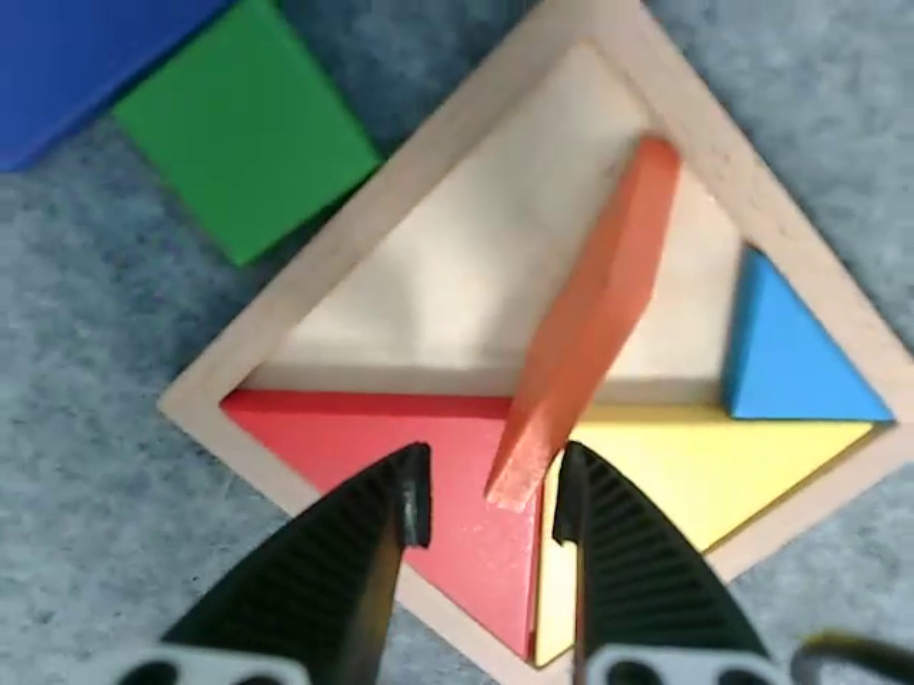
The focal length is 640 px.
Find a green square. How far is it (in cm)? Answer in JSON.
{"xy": [243, 122], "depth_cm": 11.6}
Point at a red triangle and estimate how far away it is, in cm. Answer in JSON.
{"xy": [329, 435], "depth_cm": 13.8}
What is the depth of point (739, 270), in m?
0.130
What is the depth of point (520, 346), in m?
0.137
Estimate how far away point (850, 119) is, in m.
0.123
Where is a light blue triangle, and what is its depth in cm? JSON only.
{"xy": [789, 371], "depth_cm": 13.2}
